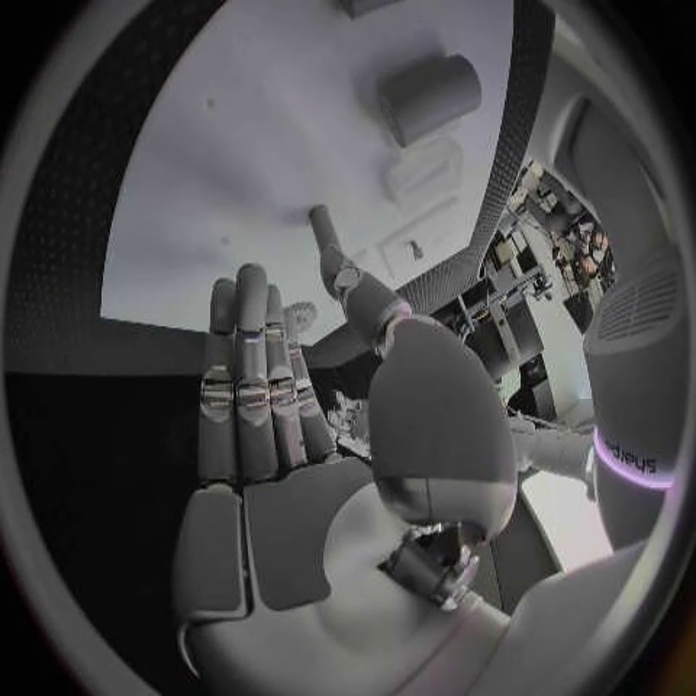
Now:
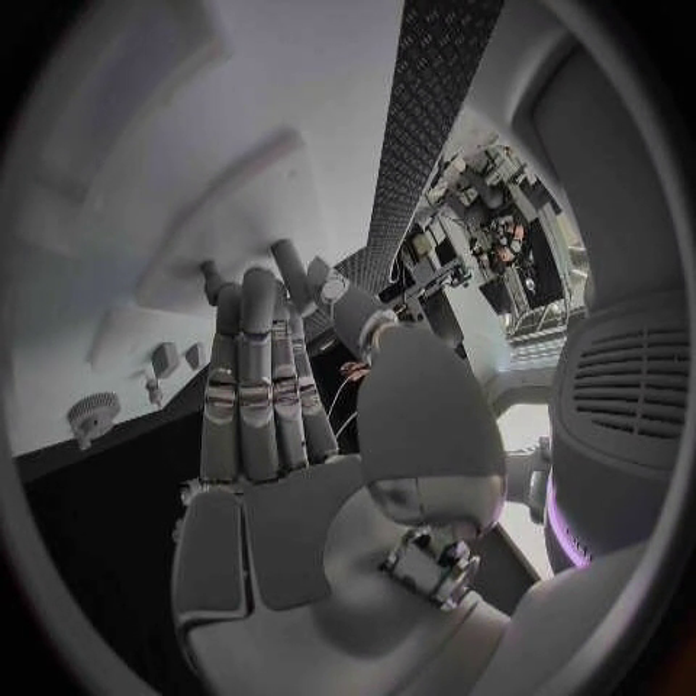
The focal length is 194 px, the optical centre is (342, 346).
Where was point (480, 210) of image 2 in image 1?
[561, 218]
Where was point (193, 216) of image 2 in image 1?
[418, 220]
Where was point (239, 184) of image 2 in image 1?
[436, 212]
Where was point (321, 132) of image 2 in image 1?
[463, 195]
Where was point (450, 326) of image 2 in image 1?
[531, 339]
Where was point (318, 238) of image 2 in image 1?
[449, 239]
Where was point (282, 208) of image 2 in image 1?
[443, 223]
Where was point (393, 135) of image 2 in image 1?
[487, 190]
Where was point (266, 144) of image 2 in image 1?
[447, 200]
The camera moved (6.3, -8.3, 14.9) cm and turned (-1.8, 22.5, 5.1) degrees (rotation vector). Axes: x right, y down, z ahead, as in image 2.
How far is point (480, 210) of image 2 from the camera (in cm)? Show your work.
Same point in image 1: (561, 218)
Lens distortion: too large to triangulate
Estimated depth: about 182.3 cm
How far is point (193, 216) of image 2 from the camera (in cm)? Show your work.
Same point in image 1: (418, 220)
Lens distortion: too large to triangulate
Estimated depth: about 6.5 cm
